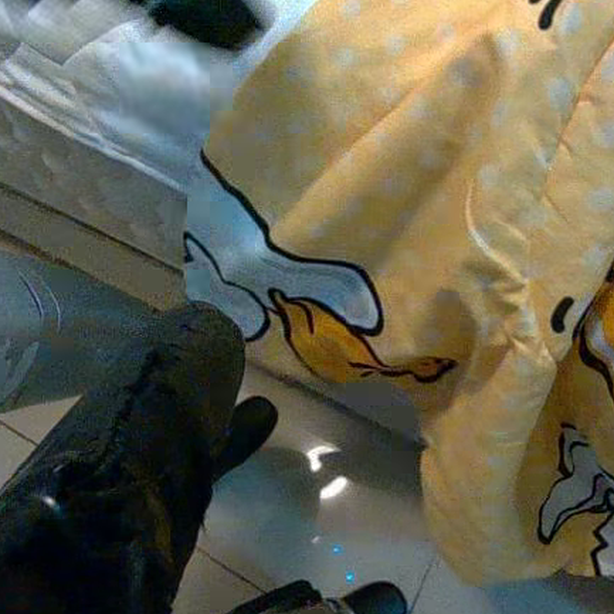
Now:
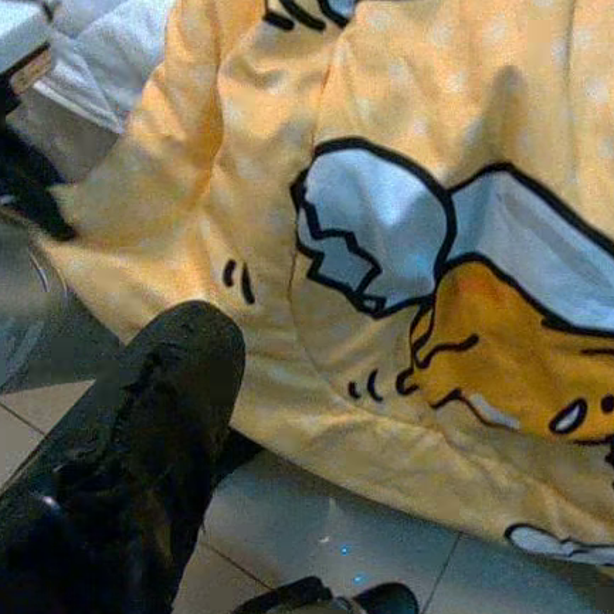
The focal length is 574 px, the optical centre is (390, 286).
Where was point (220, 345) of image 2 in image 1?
on the gripper
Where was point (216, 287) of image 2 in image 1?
hidden
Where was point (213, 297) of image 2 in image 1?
hidden
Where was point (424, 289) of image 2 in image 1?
hidden
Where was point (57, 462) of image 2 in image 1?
on the gripper
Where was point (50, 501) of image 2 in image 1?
on the gripper
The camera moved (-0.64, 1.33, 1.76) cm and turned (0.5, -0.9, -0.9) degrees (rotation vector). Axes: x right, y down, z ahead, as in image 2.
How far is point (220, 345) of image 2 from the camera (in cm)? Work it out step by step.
Same point in image 1: it moves with the camera, so can't triangulate
Depth by eye ≈ 9.4 cm
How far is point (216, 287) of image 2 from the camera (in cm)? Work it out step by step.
Same point in image 1: hidden, so can't triangulate
Depth by eye ≈ 32.9 cm
